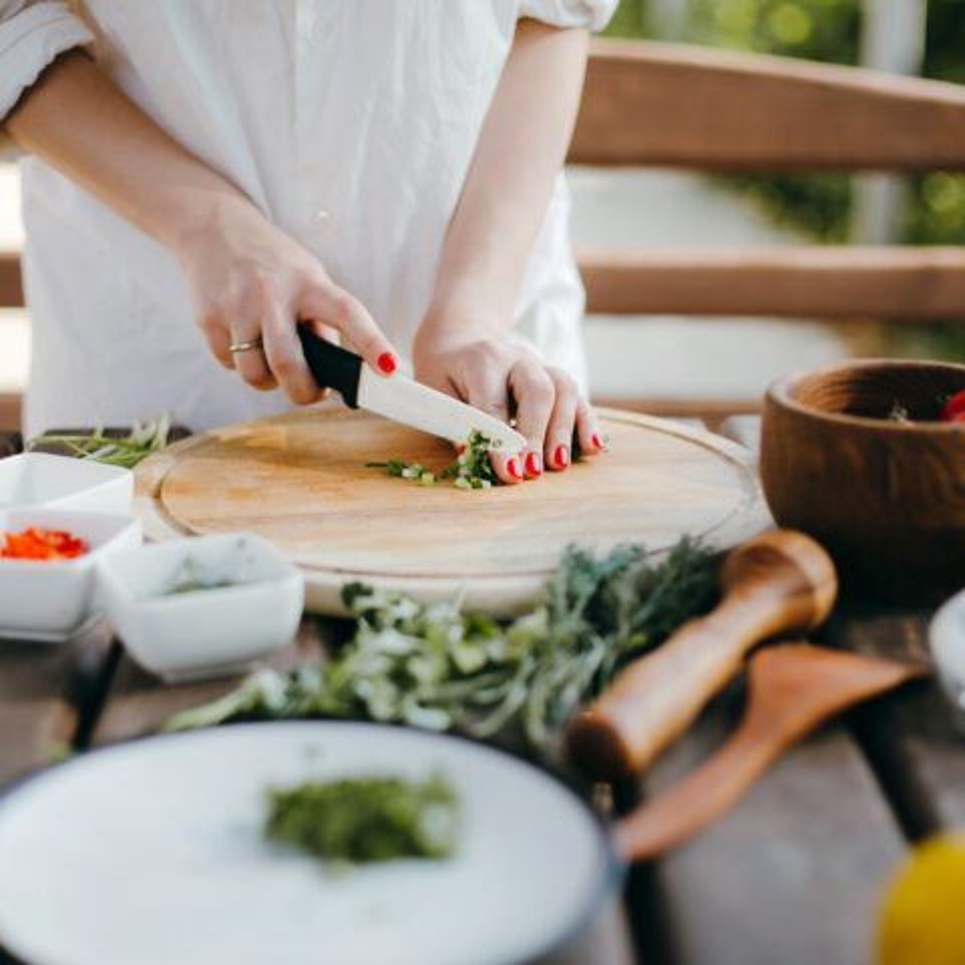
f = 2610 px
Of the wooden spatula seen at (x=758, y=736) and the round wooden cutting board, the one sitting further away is the round wooden cutting board.
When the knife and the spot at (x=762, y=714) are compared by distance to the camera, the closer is the spot at (x=762, y=714).
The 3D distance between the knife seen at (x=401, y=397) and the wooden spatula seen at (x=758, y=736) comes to 0.5 meters.
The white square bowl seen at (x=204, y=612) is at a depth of 1.2 meters.
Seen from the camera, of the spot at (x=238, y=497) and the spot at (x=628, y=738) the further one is the spot at (x=238, y=497).
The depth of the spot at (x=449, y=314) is 1.7 meters.
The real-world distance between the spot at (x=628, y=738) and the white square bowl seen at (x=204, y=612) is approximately 0.2 meters.
